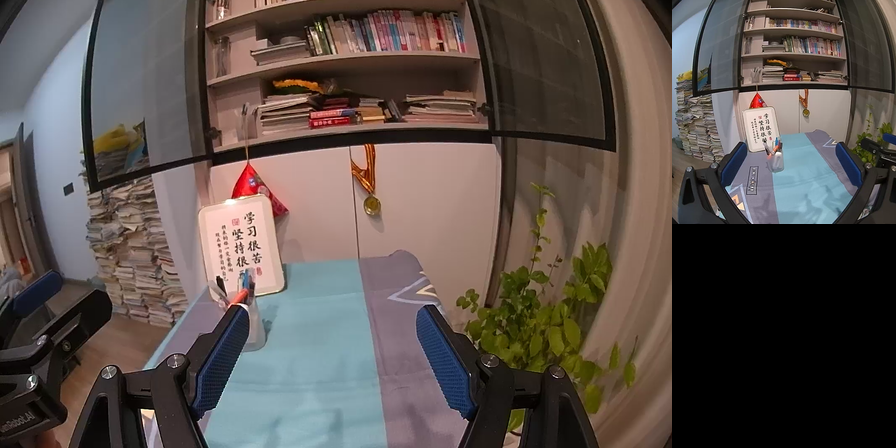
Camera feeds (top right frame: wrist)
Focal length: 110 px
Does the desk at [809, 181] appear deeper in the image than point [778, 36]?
No
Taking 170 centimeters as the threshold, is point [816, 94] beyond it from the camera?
No
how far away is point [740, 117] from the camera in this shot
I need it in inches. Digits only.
34.8
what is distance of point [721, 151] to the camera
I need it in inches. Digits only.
38.8
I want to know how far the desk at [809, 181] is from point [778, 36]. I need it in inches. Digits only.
47.2
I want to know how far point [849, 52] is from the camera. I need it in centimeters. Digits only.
78.0
